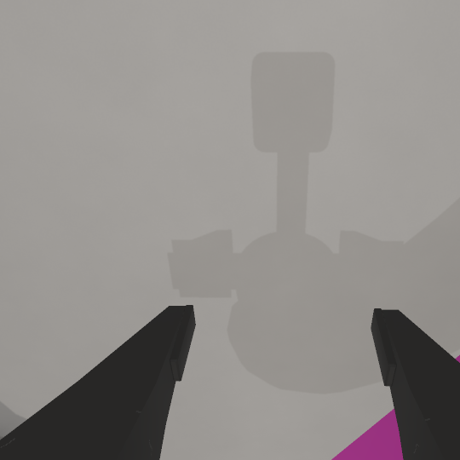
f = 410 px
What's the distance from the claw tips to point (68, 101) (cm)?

about 14.3 centimetres

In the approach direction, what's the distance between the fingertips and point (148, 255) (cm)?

about 9.3 centimetres

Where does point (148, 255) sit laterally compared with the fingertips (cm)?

left by 7.7 centimetres

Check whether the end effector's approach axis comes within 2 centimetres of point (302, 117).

no

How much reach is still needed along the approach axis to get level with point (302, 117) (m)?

about 0.095 metres

